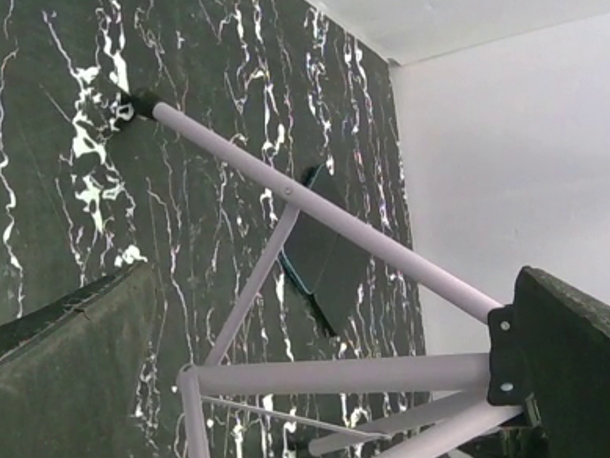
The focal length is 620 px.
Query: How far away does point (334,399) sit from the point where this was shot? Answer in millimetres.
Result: Point (334,399) sits about 655 millimetres away.
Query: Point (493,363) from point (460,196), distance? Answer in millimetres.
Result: They're about 664 millimetres apart.
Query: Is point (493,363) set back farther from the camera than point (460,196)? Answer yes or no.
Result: No
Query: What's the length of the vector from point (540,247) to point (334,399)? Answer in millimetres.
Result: Straight line: 400 millimetres.
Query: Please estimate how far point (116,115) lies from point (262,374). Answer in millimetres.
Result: 211 millimetres or so.
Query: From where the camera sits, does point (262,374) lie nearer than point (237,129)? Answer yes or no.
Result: Yes
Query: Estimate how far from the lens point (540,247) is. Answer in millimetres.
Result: Roughly 863 millimetres.
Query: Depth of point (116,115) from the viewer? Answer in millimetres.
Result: I'd say 444 millimetres.
